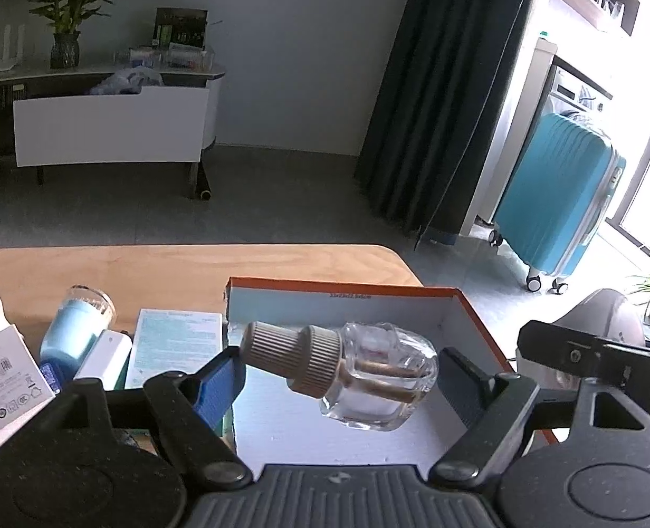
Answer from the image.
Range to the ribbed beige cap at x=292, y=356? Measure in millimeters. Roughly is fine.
About 127 millimeters
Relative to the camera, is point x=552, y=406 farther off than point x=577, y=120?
No
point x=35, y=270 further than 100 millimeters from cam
Yes
